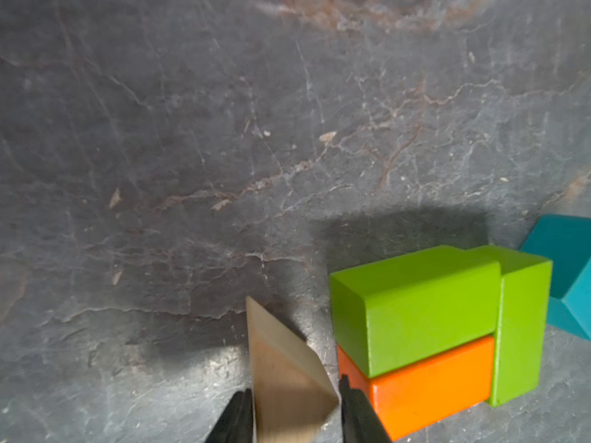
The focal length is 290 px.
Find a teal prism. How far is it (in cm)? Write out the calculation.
Location: (572, 240)
Opposite edges: (552, 324), (571, 216)
Size in the image = √((571 - 552)² + (324 - 216)²) = 110 px
Real size ≈ 5.2 cm
Distance = focal length · real size / size in the image = 290 · 5.2 / 110 = 13.7 cm
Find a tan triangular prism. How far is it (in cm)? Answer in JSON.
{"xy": [296, 397], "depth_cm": 9.5}
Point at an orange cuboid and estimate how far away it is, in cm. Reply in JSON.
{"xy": [415, 395], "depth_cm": 11.2}
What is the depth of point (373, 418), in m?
0.079
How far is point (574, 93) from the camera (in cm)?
14.6
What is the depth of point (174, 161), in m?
0.096
